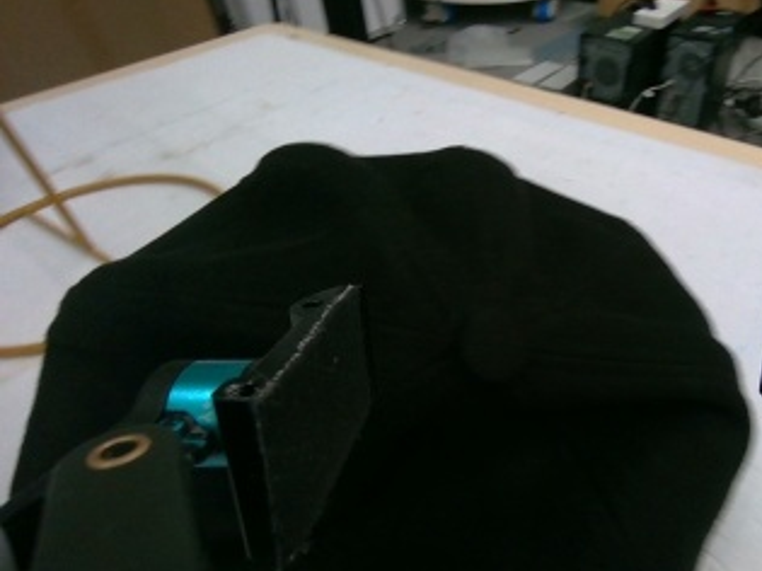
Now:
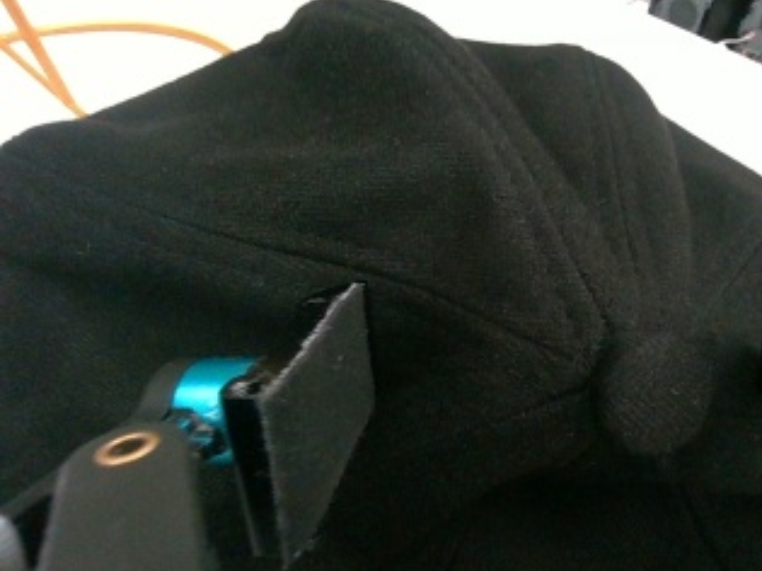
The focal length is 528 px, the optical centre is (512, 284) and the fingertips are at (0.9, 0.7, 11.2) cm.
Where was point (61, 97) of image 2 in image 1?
[87, 251]
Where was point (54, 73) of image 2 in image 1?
[78, 231]
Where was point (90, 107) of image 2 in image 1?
[112, 252]
